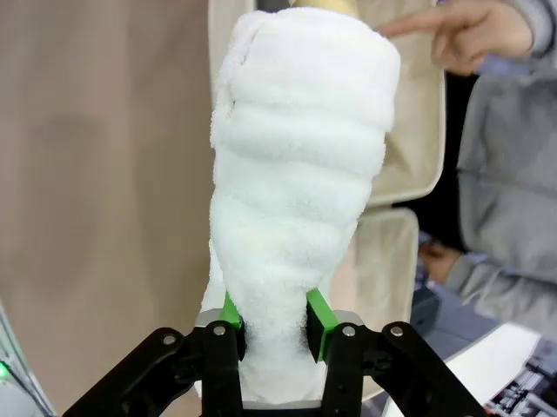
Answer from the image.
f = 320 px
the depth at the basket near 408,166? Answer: 14.1in, roughly.
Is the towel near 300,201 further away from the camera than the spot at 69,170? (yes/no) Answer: no
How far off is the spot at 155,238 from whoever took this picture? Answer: The spot at 155,238 sits about 14.0in away.
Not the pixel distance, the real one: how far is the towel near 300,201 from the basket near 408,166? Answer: Around 11.8in.
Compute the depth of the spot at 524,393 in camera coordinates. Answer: Close to 62.2in.
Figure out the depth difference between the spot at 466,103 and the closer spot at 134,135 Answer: The spot at 466,103 is farther by 7.3in.
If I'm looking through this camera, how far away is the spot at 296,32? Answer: The spot at 296,32 sits about 3.7in away.
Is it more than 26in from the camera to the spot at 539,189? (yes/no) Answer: no
